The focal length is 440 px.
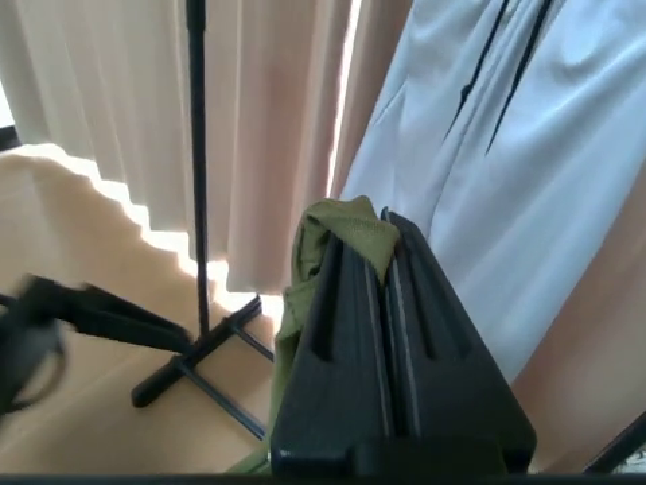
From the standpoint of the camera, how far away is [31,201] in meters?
1.40

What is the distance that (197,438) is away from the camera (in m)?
0.90

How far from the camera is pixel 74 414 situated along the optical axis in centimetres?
91.9

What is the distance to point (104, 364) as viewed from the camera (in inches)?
39.68

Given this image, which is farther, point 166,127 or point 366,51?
point 166,127

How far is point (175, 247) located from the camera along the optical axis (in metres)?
1.24

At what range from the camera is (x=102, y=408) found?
3.057ft

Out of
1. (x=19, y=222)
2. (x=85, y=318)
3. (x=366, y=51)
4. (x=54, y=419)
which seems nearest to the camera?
(x=85, y=318)

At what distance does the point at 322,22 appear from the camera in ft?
2.04

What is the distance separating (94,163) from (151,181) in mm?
211

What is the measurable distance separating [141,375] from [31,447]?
23.1 centimetres

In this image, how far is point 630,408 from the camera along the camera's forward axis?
0.66 m

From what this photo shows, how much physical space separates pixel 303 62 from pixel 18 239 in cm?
107.8

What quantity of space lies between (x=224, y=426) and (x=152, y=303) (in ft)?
1.30

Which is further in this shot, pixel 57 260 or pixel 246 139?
pixel 57 260

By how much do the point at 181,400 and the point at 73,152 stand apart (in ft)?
2.35

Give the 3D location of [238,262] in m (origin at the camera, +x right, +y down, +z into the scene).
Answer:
(-0.201, 0.048, 1.066)

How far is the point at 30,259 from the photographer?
123.1 cm

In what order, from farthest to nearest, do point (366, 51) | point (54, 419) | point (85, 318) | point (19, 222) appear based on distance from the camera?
point (19, 222) → point (54, 419) → point (366, 51) → point (85, 318)

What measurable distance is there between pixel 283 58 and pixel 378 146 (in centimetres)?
29.0

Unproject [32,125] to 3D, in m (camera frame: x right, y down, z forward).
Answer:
(-0.794, -0.320, 1.222)

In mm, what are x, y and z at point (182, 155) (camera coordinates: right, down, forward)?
(-314, -195, 993)
